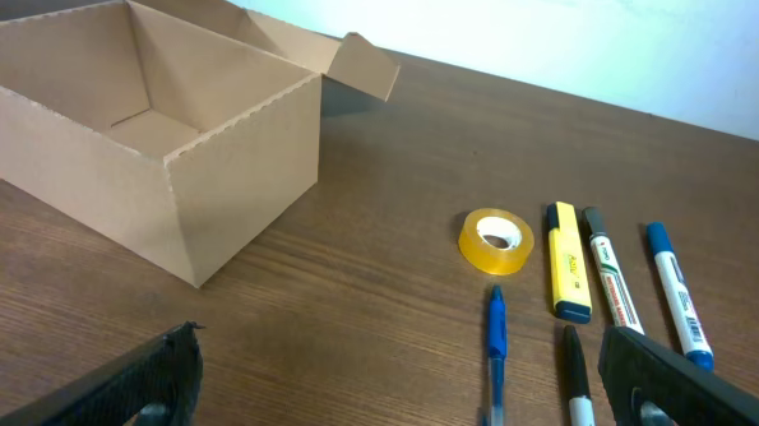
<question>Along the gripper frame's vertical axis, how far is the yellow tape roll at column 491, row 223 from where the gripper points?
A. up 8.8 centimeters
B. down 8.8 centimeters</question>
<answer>B</answer>
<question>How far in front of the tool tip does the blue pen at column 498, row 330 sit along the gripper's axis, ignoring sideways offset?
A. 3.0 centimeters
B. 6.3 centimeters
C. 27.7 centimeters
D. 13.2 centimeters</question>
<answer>D</answer>
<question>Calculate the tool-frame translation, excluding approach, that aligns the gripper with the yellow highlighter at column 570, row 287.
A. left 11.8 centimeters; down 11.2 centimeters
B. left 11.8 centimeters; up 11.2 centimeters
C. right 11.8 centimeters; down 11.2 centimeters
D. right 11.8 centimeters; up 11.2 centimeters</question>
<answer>C</answer>
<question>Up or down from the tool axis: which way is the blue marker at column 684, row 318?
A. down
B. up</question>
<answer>A</answer>
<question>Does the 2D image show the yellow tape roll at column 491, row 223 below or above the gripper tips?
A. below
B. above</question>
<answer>B</answer>
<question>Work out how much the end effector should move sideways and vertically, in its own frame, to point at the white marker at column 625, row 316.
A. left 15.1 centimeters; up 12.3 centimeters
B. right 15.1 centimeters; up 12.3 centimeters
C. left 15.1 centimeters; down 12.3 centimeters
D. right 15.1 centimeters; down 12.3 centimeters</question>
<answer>D</answer>
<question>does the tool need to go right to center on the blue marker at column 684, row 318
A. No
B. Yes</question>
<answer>B</answer>
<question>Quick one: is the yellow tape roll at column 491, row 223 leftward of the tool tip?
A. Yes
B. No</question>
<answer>B</answer>
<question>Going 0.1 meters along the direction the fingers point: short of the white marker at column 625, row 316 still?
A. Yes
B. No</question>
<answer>A</answer>
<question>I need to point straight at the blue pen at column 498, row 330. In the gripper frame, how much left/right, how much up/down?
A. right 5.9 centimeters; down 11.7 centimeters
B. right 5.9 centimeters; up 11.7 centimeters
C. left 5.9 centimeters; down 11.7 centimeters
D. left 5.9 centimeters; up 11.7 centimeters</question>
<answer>A</answer>
